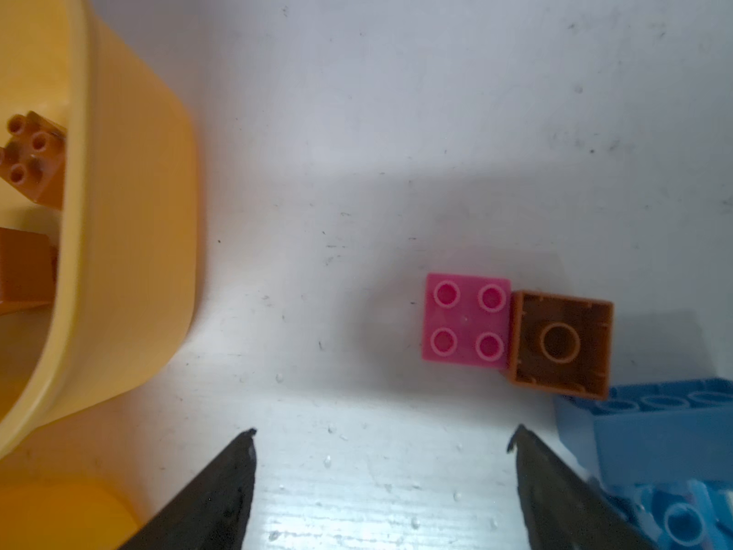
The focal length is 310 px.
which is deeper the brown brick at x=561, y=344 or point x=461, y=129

Point x=461, y=129 is farther.

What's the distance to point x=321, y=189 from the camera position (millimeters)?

About 149 mm from the camera.

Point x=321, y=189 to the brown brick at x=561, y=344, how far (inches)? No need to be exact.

Close to 5 in.

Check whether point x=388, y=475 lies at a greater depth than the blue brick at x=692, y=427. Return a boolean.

true

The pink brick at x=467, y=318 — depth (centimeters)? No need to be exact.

12 cm.

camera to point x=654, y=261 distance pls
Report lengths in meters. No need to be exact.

About 0.12 m from the camera.

